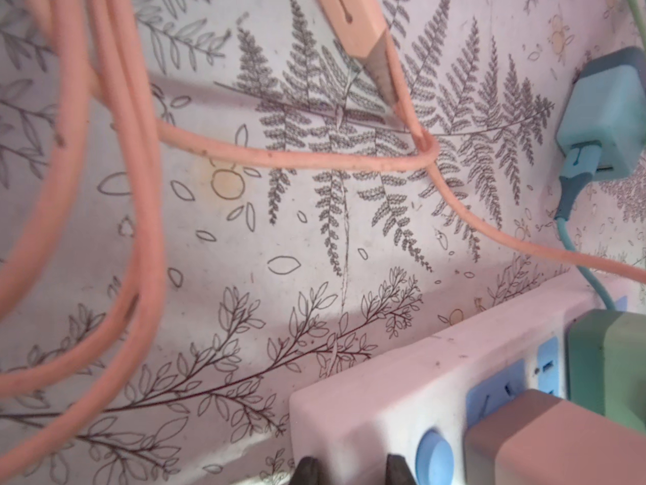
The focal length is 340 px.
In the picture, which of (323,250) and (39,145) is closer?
(39,145)

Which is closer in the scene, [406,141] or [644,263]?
[406,141]

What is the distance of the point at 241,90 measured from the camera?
10.3cm

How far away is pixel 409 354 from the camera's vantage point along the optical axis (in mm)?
120

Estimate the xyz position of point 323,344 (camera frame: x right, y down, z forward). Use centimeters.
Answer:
(0.0, 3.3, 11.6)

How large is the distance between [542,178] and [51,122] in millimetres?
193

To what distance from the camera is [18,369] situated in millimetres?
81

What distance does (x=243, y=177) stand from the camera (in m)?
0.10

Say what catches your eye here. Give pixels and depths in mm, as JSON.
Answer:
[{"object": "pink adapter", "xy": [567, 466], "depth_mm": 84}, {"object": "blue button", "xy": [432, 463], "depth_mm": 96}]

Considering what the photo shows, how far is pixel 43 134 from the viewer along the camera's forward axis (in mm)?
84

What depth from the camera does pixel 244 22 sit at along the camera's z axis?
0.10 meters

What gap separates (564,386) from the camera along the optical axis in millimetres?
135

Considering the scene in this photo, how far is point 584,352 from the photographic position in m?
0.13

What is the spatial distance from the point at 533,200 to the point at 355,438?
145 millimetres

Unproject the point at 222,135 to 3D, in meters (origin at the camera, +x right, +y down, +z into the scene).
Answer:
(-0.027, -0.027, 0.101)

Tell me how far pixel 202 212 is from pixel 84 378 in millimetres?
47

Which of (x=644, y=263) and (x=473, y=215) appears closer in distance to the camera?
(x=473, y=215)

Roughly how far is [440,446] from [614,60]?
18.9cm
